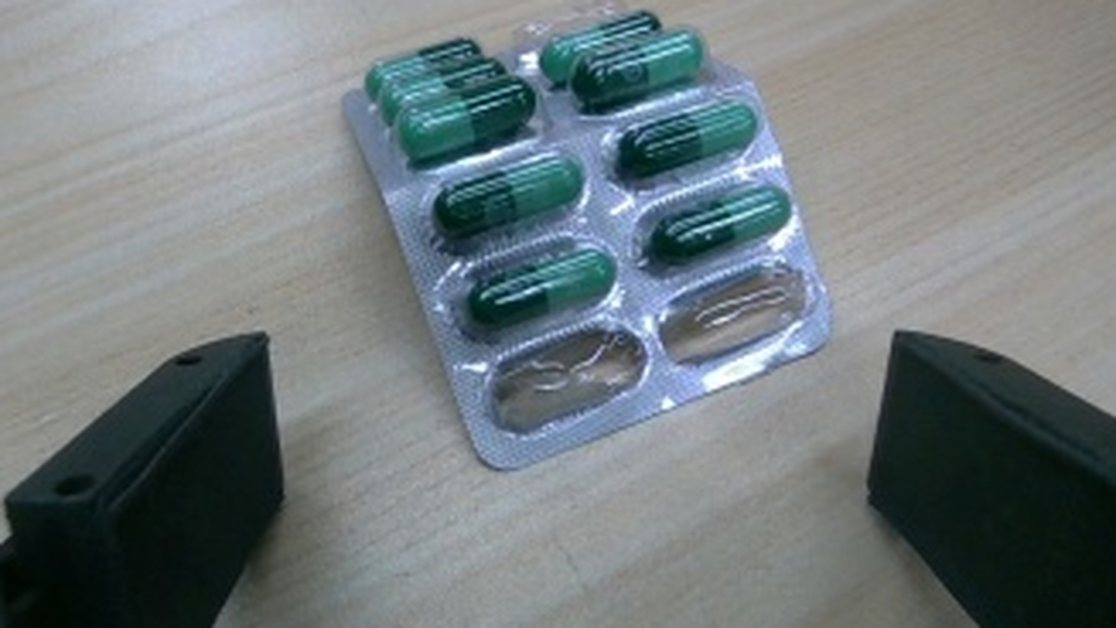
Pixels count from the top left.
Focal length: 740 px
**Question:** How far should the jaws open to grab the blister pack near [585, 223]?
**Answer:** roughly 5.8 centimeters

